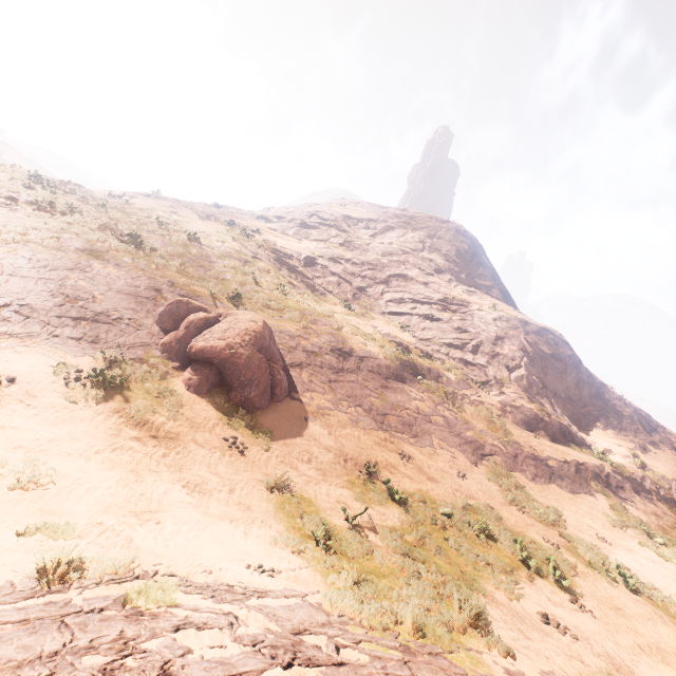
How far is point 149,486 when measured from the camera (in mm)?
7238

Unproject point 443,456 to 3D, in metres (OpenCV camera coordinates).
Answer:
(4.65, 5.26, 14.95)

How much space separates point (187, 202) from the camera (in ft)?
102

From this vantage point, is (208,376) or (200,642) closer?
(200,642)

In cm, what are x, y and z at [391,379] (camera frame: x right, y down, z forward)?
(280, 219, 1775)

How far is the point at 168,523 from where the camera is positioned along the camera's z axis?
6395 millimetres

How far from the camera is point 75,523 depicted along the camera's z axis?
18.1 feet

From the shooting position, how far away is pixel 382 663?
366 cm

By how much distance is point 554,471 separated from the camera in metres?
17.2

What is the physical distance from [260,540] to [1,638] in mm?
4187

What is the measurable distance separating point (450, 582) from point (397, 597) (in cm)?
191

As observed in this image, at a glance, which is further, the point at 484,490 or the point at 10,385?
the point at 484,490

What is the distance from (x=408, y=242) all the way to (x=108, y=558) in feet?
133

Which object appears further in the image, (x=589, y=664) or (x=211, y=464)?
(x=211, y=464)

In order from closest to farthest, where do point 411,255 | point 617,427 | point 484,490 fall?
1. point 484,490
2. point 617,427
3. point 411,255

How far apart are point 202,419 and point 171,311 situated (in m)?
5.05

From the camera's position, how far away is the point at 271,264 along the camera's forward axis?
970 inches

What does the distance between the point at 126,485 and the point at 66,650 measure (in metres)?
4.60

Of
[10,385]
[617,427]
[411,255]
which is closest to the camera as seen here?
[10,385]

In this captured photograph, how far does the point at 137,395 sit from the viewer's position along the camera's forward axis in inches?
401

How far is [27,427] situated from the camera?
25.1 feet

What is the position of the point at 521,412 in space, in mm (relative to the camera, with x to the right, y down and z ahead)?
(11369, 4620, 20969)

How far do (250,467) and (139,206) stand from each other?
815 inches
